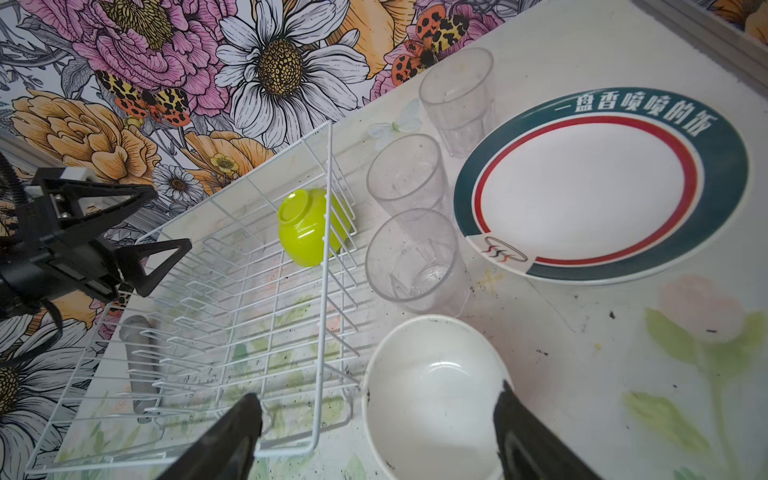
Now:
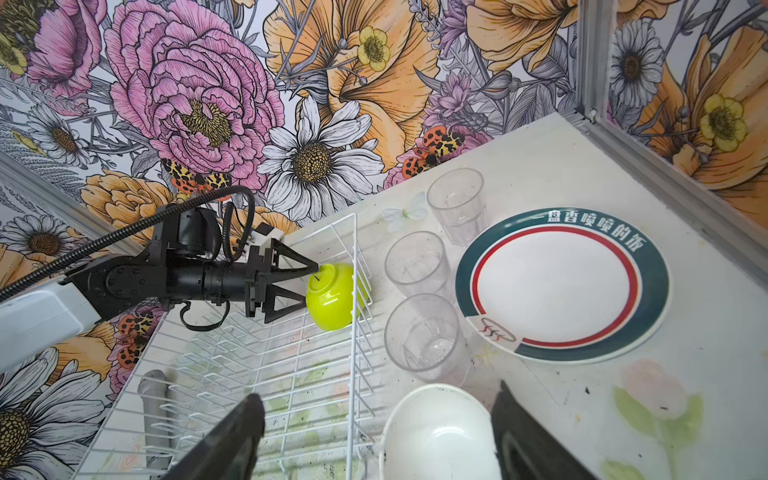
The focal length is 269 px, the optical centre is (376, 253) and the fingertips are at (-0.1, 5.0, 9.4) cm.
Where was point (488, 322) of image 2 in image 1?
[493, 241]
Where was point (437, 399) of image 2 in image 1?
[429, 331]
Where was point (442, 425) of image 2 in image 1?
[436, 360]
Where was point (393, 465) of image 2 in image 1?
[378, 405]
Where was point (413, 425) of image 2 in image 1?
[402, 361]
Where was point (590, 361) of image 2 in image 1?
[619, 280]
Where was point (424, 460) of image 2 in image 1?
[414, 398]
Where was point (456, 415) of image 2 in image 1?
[452, 349]
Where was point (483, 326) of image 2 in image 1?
[487, 246]
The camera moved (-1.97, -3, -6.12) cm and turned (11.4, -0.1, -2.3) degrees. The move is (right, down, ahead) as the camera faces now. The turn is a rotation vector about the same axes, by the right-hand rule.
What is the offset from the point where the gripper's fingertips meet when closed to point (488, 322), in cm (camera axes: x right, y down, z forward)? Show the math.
In image 1: (493, 241)
Lens distortion: small, but non-square pixels can throw off triangulation
Depth by eye: about 30.8 cm
Right of the camera: about 12.9 cm
Down from the camera: about 7.3 cm
Offset = (right, down, depth) - fingertips = (12.9, 7.3, 30.8) - (-0.1, 5.0, 9.4) = (13.0, 2.3, 21.4) cm
Between the fingers? no
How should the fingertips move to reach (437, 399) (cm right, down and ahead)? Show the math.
In image 1: (429, 331)
Lens distortion: small
Corrected for the turn = (429, 331) rotated by (-11.4, 0.1, 2.3) degrees = (429, 396)
Shift in x = 429 - 437 = -8 px, too small to triangulate
Depth by eye: about 27.8 cm
Right of the camera: about 6.3 cm
Down from the camera: about 14.0 cm
Offset = (right, down, depth) - fingertips = (6.3, 14.0, 27.8) - (-0.1, 5.0, 9.4) = (6.4, 9.0, 18.4) cm
Between the fingers? no
